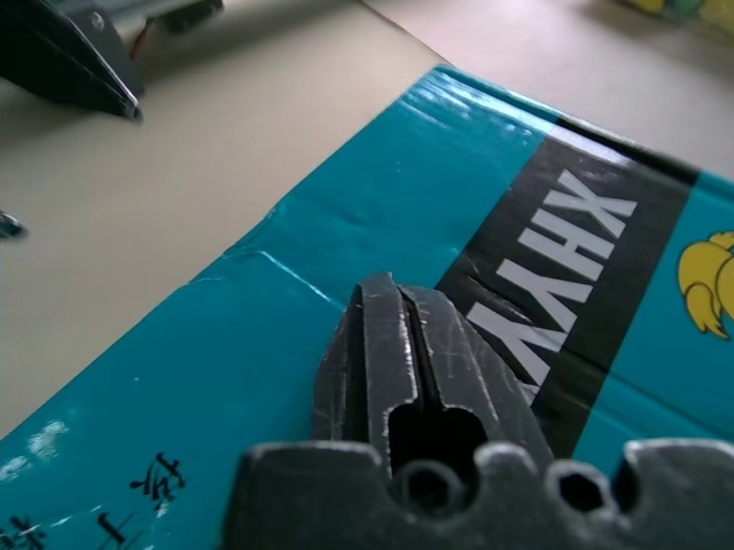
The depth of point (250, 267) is one hundred twenty-six millimetres.
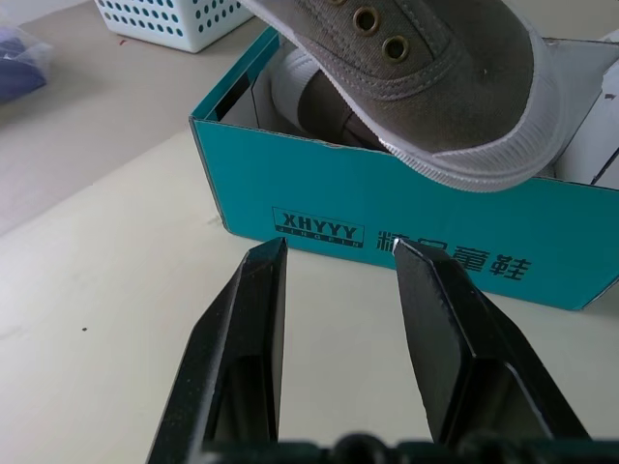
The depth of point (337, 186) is one hundred seventy-eight millimetres.
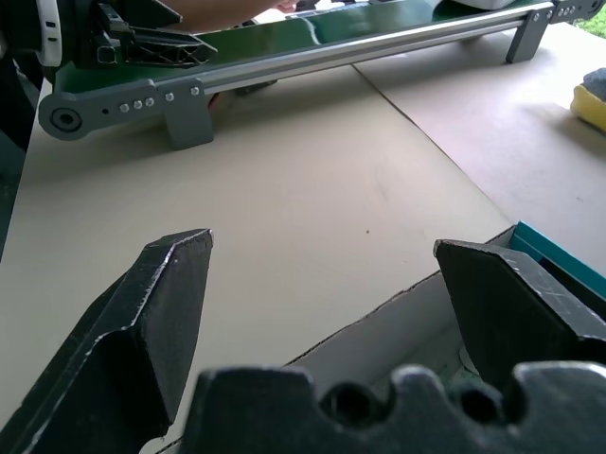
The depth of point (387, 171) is three hundred forty-eight millimetres.
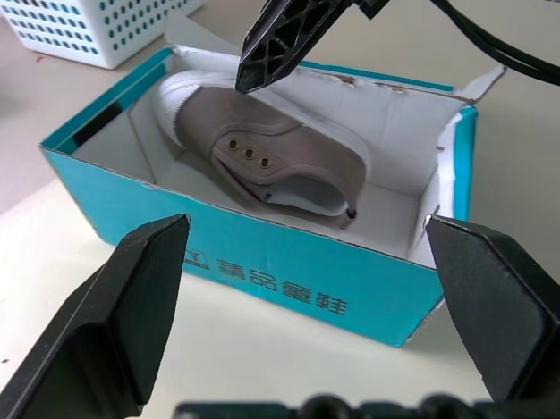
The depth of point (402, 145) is two hundred fourteen millimetres.
